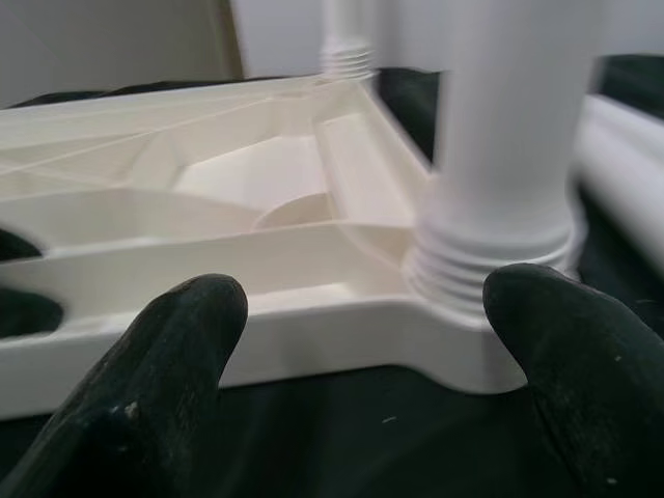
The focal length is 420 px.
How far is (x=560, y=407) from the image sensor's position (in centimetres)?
7.2

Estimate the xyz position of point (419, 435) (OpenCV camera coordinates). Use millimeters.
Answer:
(27, 58, 127)

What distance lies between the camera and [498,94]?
10.0 centimetres

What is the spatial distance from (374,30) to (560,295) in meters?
0.42

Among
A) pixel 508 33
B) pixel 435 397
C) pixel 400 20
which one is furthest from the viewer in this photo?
pixel 400 20

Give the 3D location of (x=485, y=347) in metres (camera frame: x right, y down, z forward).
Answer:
(0.046, 0.031, 0.124)

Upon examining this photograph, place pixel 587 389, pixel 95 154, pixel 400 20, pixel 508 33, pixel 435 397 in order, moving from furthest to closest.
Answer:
pixel 400 20
pixel 95 154
pixel 435 397
pixel 508 33
pixel 587 389

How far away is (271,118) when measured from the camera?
349mm

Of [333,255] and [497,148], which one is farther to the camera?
[333,255]

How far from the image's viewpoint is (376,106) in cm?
31.9

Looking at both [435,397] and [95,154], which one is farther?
[95,154]

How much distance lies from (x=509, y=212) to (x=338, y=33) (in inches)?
15.60

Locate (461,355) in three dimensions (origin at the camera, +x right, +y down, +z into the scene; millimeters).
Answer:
(41, 35, 131)

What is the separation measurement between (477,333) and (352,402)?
4.8 cm

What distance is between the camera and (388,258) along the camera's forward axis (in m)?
0.16

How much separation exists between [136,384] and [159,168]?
0.26 meters

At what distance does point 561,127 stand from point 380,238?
0.252 feet

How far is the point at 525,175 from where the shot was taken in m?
0.11

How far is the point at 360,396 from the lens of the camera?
14.2 cm

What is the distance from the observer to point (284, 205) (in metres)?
0.20

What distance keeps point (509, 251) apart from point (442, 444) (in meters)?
0.06

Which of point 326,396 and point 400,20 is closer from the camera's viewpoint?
point 326,396

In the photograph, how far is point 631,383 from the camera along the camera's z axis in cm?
6.0
